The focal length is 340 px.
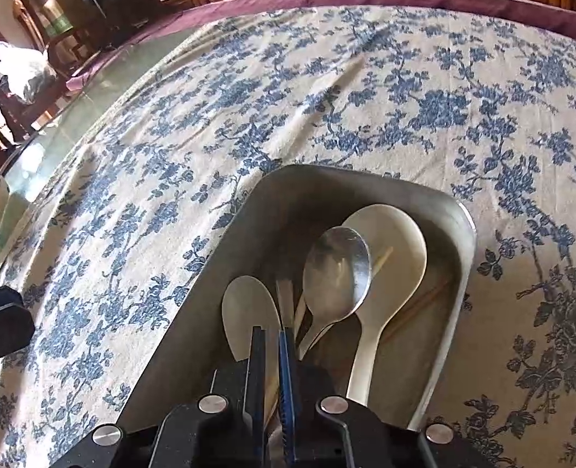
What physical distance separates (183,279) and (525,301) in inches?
9.09

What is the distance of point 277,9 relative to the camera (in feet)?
2.847

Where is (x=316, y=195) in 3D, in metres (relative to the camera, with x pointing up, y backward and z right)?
(0.023, -0.202, 0.017)

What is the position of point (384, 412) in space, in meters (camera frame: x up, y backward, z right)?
(-0.092, -0.153, 0.052)

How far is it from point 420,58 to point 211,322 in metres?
0.348

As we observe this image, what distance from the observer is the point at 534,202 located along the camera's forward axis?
0.637 feet

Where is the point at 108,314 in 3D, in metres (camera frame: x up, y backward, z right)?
(-0.063, -0.238, -0.144)

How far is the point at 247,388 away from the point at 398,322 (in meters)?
0.117

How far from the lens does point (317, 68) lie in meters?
0.358

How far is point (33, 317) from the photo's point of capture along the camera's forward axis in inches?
10.33

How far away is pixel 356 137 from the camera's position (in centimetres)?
27.1

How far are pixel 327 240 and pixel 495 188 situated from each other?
13.7 cm

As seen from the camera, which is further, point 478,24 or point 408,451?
point 478,24

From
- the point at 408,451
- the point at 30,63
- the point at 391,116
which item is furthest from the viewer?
the point at 30,63

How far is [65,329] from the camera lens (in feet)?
0.795

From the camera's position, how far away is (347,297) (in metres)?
0.168

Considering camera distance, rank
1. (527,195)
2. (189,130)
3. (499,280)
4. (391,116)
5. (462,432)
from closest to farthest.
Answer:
(462,432)
(499,280)
(527,195)
(391,116)
(189,130)

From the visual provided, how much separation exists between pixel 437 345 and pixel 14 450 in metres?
0.356

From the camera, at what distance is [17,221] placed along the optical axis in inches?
15.31

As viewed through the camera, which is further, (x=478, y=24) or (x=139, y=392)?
(x=478, y=24)

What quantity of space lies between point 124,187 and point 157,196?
0.060 m

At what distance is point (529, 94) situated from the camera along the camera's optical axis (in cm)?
25.4
